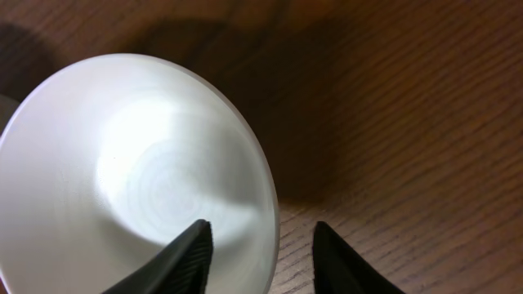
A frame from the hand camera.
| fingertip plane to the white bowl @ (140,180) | 5.2 centimetres |
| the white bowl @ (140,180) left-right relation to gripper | left |
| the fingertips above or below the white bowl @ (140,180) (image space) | below |
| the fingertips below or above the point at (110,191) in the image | below |
